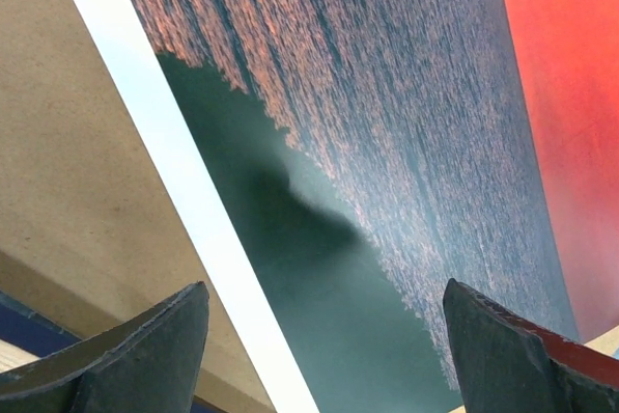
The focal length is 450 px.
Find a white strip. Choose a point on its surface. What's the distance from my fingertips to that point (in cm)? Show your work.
Where the fingertips would meet: pixel (326, 292), depth ≈ 14.9 cm
White strip: pixel (174, 167), depth ≈ 16.1 cm
Ahead = object depth − fingertip depth = 16.1 − 14.9 = 1.2 cm
Right of the fingertips ≈ -5.5 cm
Down from the fingertips ≈ -4.3 cm
Straight-line distance = √(ahead² + right² + down²) = √(1.2² + (-5.5)² + (-4.3)²) = 7.1 cm
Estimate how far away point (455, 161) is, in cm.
19.1
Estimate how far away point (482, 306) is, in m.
0.12
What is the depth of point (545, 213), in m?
0.21
